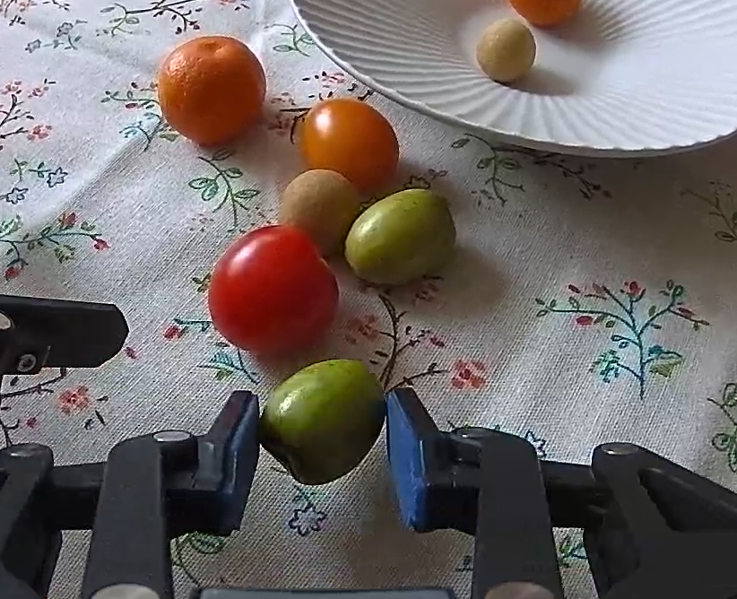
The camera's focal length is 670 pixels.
How far into the scene is the tablecloth at (731, 360), counting from the camera? Use inches.
Answer:
Along the camera's viewing axis, the tablecloth at (731, 360) is 7.6 inches out.
quick q: the green fruit at (323, 420) under 2 inches from the cam?
Answer:
nope
How far is the point at (534, 133) from where the picture was taken? Use inches.
Answer:
Seen from the camera, the point at (534, 133) lies at a depth of 7.8 inches.
Tell me the distance between the camera and the pale round fruit at (504, 50). Use inches.
Answer:
The scene depth at the pale round fruit at (504, 50) is 9.6 inches.
The orange tomato at (350, 144) or the point at (406, 31), farther from camera?
Answer:
As for the orange tomato at (350, 144) and the point at (406, 31), the farther away is the point at (406, 31).
Compute the depth of the brown fruit at (320, 205) in camera coordinates. Use inches.
Answer:
The distance from the camera to the brown fruit at (320, 205) comes out to 8.1 inches.
